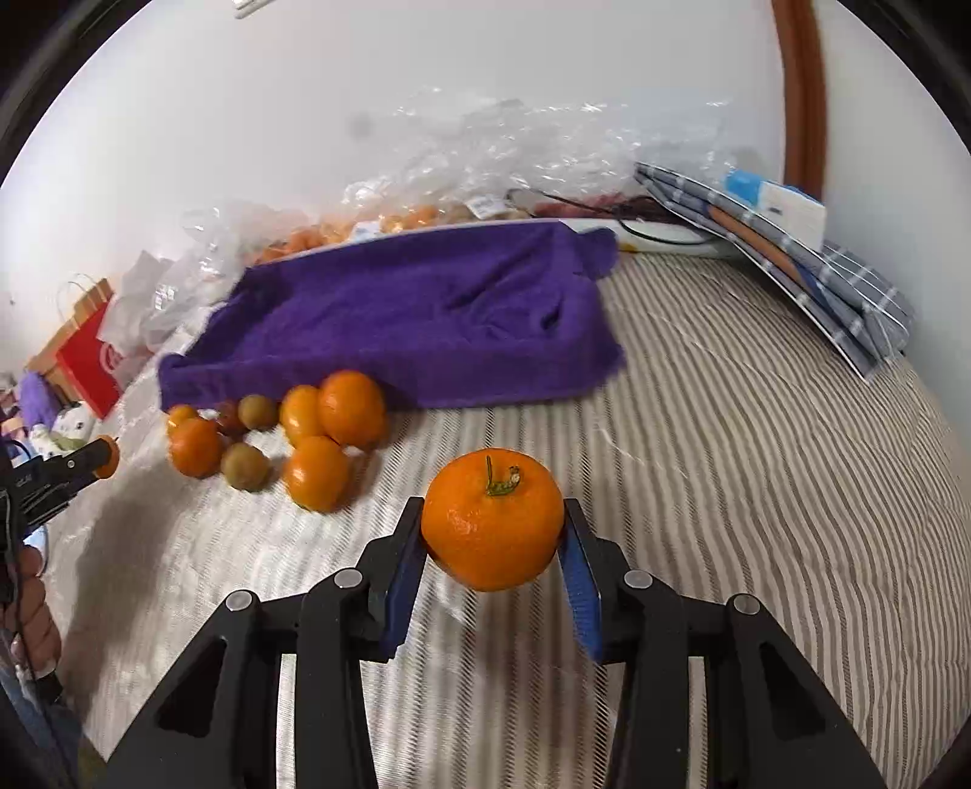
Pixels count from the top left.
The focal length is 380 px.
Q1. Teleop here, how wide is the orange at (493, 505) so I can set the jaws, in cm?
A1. ~3.9 centimeters

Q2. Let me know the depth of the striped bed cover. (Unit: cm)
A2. ~15.7 centimeters

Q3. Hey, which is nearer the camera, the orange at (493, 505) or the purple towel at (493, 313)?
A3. the orange

